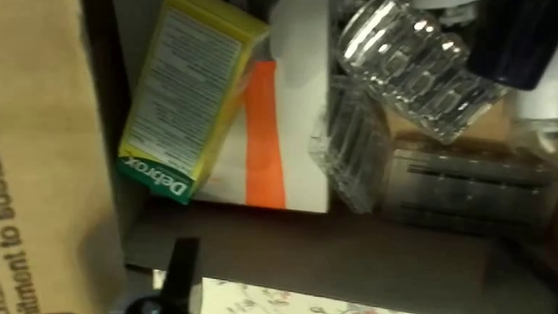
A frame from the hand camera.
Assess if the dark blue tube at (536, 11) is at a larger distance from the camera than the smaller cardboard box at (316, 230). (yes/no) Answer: No.
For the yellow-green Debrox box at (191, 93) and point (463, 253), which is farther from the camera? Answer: point (463, 253)
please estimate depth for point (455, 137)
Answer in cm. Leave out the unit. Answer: 29.9
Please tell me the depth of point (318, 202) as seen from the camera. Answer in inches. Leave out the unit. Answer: 11.7
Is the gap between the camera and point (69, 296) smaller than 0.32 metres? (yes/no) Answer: Yes.
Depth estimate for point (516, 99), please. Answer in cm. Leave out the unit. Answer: 27.3
